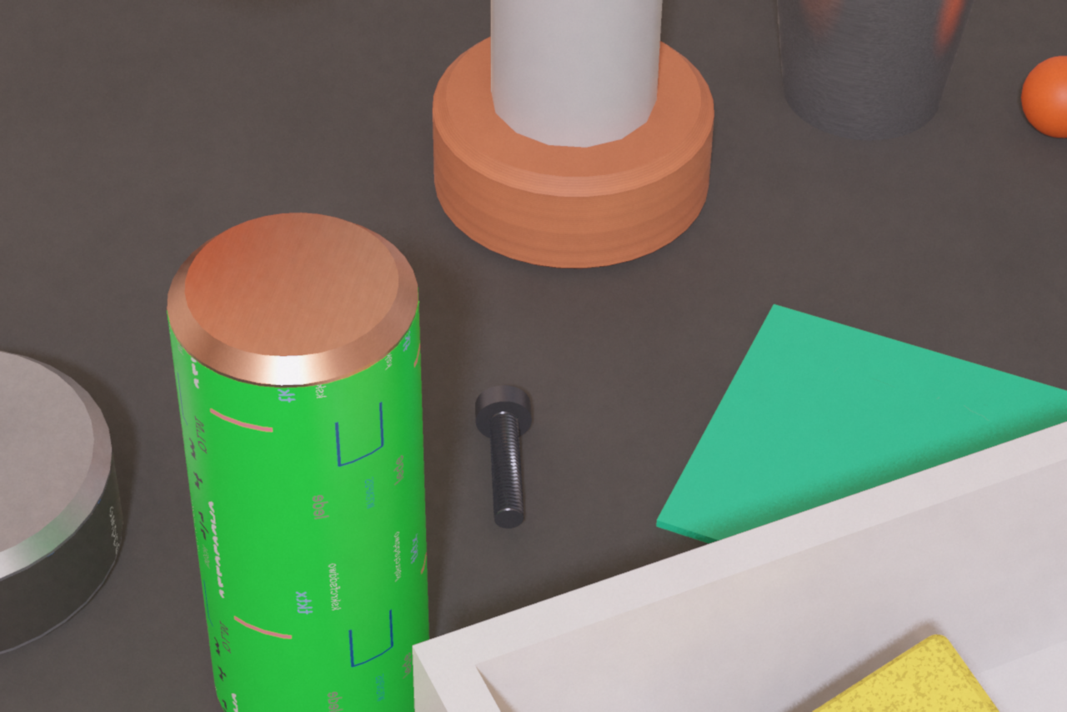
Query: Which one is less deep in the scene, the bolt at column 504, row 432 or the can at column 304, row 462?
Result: the can
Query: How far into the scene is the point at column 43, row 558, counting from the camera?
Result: 0.602 m
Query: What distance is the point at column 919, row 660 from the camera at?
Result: 0.538 m
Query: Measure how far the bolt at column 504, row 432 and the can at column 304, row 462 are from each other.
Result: 0.146 m
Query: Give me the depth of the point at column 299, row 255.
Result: 0.527 m
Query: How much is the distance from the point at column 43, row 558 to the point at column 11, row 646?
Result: 0.028 m
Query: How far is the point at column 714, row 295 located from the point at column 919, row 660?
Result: 0.200 m
